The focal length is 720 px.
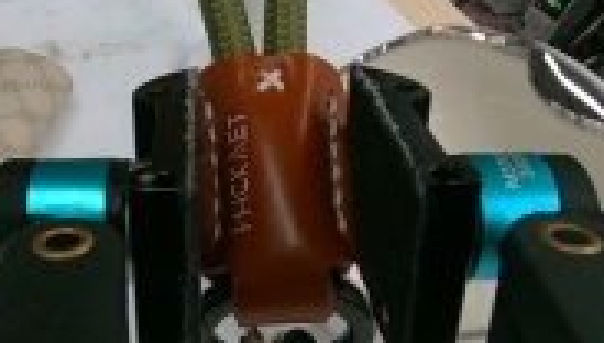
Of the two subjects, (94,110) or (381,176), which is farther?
(94,110)

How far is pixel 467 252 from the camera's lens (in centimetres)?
8.9

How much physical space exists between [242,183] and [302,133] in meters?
0.013

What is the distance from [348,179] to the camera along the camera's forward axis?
0.371 ft

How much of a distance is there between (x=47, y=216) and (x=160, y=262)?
0.050ft

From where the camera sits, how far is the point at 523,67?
27.0cm

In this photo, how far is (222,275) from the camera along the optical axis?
0.351 feet

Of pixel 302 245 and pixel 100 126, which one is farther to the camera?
pixel 100 126

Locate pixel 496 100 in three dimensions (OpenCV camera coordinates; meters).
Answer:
(0.074, -0.027, 0.287)

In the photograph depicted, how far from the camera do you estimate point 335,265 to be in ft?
0.352

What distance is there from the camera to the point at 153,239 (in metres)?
0.087

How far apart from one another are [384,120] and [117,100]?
0.916 ft

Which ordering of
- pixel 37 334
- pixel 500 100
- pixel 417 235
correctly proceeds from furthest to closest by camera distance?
pixel 500 100
pixel 417 235
pixel 37 334

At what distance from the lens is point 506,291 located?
0.080 meters

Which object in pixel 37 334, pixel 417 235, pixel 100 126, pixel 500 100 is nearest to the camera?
pixel 37 334

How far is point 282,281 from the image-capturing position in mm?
104

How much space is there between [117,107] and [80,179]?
0.907 feet

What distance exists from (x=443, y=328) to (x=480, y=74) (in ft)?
0.678

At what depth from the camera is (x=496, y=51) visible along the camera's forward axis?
0.906 feet

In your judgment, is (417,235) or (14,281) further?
(417,235)

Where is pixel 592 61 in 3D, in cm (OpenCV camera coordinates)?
(59.4, -22.9, 156.4)

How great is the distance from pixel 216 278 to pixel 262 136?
0.075 ft

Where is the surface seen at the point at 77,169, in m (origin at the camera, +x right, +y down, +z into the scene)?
(-0.029, 0.000, 0.089)
